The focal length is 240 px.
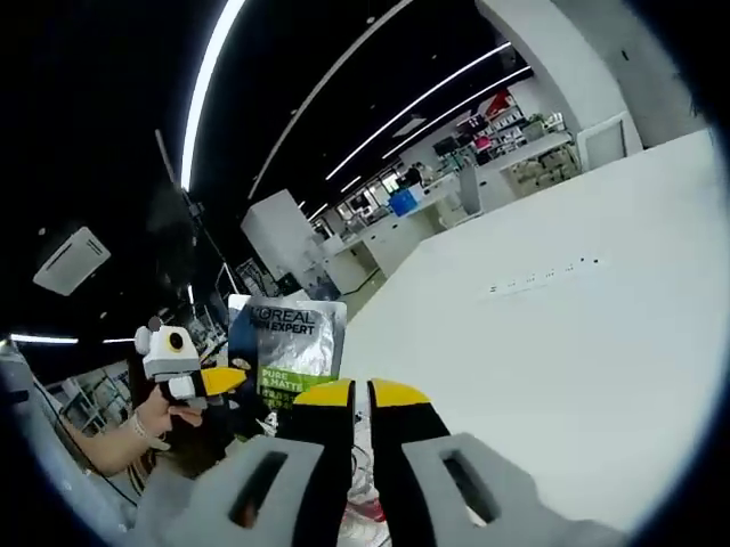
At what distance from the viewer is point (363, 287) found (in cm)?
376.1

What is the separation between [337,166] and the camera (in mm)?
5102

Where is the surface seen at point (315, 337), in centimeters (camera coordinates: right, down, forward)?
(-4.0, 5.5, 19.3)

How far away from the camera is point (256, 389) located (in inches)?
7.39

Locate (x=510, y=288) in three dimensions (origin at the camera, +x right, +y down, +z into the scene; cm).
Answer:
(28.8, 3.2, 40.7)

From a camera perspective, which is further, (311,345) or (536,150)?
(536,150)

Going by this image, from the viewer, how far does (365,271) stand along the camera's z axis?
3921mm

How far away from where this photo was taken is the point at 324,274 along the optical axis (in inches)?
161.62

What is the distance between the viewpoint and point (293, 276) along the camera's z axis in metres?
4.41

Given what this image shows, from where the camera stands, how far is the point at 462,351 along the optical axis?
35.6 cm

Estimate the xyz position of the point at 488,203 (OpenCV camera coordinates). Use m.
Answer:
(1.124, -0.621, 1.888)

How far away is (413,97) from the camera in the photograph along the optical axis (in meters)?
3.68

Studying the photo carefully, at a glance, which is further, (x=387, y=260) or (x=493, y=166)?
(x=387, y=260)

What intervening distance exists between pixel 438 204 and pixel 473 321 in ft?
9.09

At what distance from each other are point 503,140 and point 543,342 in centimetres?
509.3

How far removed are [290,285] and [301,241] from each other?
2.918ft

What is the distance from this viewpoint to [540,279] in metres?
0.36

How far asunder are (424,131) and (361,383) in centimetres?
577.0

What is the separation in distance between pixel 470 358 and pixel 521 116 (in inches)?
218.57

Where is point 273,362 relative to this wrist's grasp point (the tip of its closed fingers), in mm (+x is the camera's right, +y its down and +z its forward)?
(-91, 25, 64)

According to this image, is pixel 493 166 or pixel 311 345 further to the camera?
pixel 493 166

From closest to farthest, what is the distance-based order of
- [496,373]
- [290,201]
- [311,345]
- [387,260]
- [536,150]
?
[311,345] → [496,373] → [536,150] → [387,260] → [290,201]

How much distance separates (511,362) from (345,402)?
0.936 ft

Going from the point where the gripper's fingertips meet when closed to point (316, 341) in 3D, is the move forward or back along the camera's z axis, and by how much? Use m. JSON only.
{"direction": "forward", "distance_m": 0.064}

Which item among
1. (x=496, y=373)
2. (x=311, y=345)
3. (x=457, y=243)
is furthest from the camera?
(x=457, y=243)

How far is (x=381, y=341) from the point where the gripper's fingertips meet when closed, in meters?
0.44

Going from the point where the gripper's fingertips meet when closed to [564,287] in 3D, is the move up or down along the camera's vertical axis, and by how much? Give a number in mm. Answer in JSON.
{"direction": "up", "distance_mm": 30}
